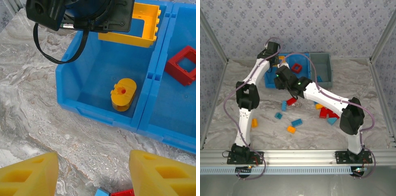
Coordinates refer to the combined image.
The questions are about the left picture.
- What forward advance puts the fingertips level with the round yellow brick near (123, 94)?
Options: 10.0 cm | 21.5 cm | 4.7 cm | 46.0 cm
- 21.5 cm
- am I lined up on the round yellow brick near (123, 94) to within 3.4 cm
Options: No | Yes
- No
